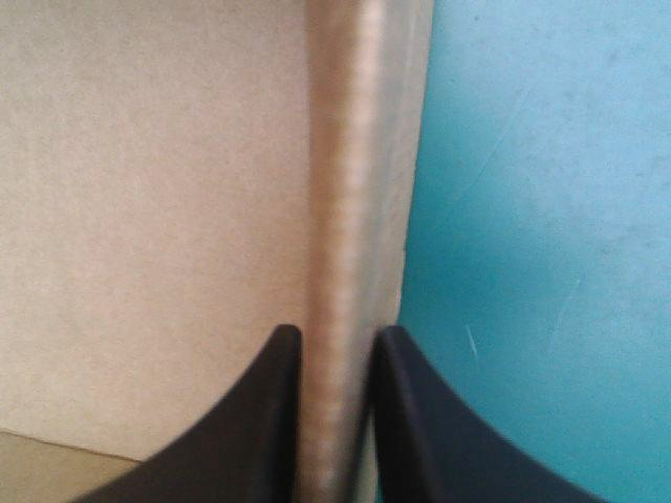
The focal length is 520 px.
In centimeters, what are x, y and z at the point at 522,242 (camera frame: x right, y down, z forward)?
(5.5, 0.5, 15.3)

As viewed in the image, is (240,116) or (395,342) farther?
(240,116)

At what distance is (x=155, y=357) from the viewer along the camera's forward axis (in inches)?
6.71

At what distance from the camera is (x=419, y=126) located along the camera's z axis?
15.0cm

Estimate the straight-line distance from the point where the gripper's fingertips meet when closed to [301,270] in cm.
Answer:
3.7

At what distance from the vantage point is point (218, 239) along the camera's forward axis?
0.510ft

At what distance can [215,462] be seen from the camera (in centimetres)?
6.8

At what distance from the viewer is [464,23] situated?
0.14 metres

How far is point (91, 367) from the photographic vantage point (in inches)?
7.01

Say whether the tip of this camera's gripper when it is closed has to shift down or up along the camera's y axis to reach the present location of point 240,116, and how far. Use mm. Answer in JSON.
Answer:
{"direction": "up", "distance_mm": 63}

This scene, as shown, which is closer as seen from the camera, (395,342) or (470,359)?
(395,342)

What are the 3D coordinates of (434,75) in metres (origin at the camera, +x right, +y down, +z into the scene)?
(0.029, -0.043, 0.149)

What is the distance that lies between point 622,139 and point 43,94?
0.17 m

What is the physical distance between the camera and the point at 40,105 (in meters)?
0.16

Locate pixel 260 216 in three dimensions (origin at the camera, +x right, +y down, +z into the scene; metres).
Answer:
(-0.021, -0.003, 0.151)

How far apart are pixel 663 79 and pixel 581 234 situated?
0.05 meters

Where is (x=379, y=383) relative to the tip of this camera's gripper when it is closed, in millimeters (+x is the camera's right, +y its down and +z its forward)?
(8, 1, -12)

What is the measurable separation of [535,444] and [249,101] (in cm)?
13.6

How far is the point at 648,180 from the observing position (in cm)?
14.3

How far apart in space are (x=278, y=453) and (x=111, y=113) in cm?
11.6

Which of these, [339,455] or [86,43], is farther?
[86,43]

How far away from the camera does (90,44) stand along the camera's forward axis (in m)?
0.15

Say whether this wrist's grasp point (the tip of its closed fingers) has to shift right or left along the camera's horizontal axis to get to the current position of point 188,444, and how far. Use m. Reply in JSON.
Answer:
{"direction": "left", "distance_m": 0.022}

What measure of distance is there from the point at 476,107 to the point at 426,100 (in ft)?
0.05

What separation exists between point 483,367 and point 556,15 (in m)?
0.10
